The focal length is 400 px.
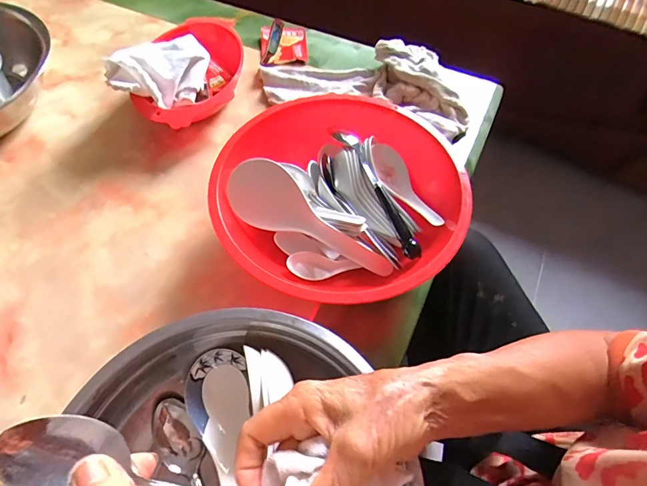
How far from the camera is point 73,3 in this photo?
662 millimetres

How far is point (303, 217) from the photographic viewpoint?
0.39 metres

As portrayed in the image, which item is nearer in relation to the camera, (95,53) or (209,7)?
(95,53)

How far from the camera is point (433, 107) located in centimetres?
53.7

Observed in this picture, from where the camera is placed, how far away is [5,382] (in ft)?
1.20

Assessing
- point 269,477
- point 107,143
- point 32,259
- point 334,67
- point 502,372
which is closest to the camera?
point 269,477

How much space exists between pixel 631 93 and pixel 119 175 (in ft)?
3.48

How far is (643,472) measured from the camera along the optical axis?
8.88 inches

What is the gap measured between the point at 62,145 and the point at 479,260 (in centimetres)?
54.9

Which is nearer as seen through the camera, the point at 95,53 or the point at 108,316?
the point at 108,316

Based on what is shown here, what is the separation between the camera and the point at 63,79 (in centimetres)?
57.2

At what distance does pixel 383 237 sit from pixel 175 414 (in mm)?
250

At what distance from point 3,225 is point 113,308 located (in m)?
0.18

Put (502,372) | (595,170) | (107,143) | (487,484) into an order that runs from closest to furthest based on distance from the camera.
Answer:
(502,372) < (487,484) < (107,143) < (595,170)

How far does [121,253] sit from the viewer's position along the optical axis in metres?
0.43

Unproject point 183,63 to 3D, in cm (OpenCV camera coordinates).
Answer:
(-18.0, -22.9, 50.8)

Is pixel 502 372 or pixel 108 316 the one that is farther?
pixel 108 316

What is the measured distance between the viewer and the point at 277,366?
0.33 meters

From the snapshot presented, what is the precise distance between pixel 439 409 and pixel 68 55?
696 millimetres

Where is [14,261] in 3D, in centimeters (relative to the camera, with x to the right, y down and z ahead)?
(-33.1, 2.0, 42.4)

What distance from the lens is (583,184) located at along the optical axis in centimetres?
119.3

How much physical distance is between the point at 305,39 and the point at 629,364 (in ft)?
1.90

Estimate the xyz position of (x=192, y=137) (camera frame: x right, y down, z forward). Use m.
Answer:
(-0.174, -0.140, 0.527)
